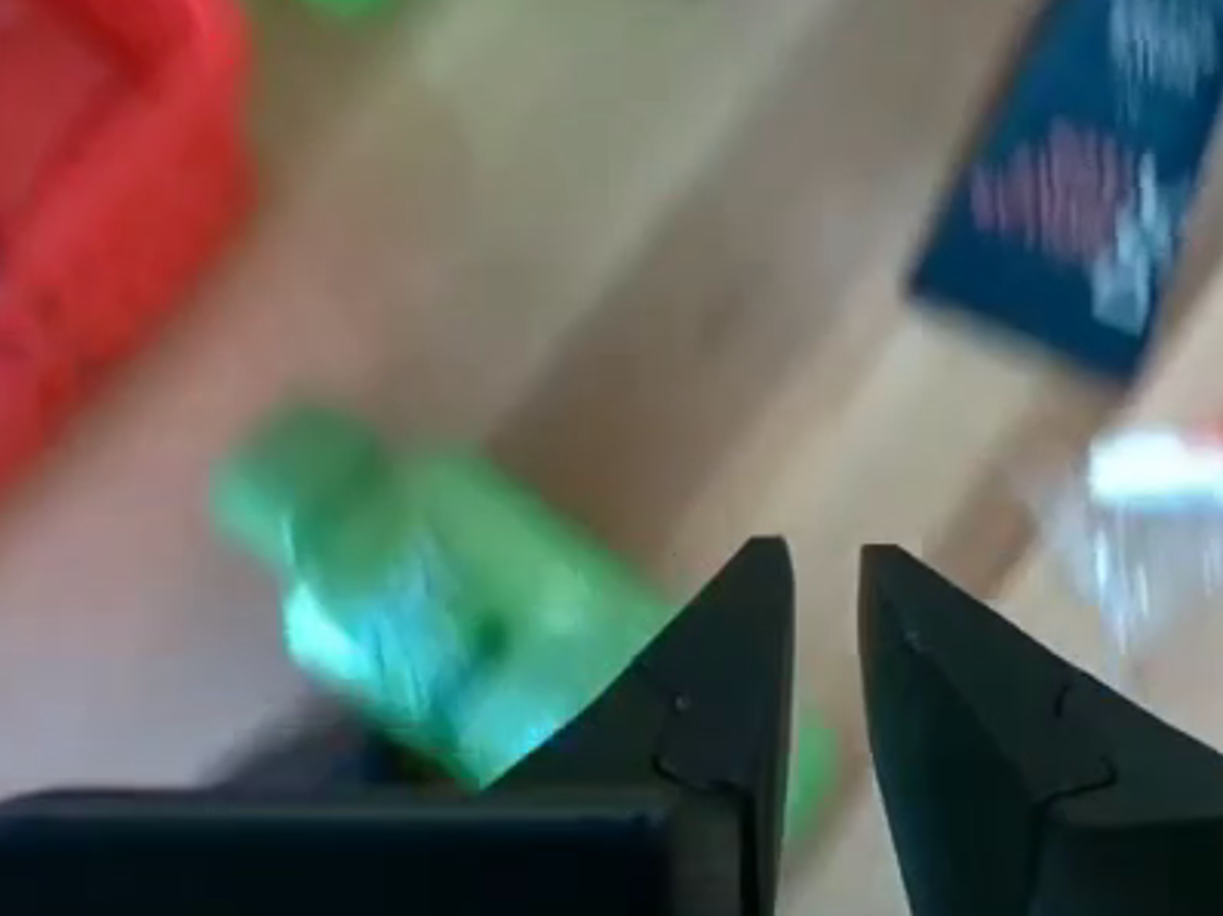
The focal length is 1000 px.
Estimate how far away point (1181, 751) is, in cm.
6.3
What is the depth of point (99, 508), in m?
0.153
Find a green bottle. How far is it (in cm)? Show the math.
Position in the image: (468, 619)
Opposite edges: (335, 691), (497, 474)
Size in the image = √((497 − 335)² + (691 − 474)²) = 271 px
Physical size ≈ 3.8 cm
Distance = focal length × physical size ÷ size in the image = 1000 × 3.8 ÷ 271 = 14.0 cm
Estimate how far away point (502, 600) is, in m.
0.139
